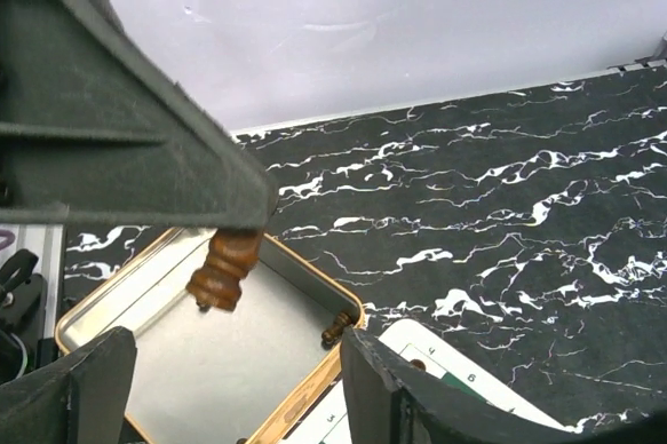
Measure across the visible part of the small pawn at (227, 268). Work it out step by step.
Real size ~ 1.2 cm
Opposite edges: (206, 258), (244, 277)
Size in pixels = sqrt((244 - 206)**2 + (277 - 258)**2) = 42 px
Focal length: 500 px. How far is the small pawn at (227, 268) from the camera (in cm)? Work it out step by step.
Distance = focal length * real size / size in pixels = 500 * 1.2 / 42 = 14.3 cm
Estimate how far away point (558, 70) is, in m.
0.624
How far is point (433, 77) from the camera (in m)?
0.599
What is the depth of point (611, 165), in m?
0.503
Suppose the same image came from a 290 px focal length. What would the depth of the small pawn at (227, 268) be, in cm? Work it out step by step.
Distance = focal length * real size / size in pixels = 290 * 1.2 / 42 = 8.3 cm
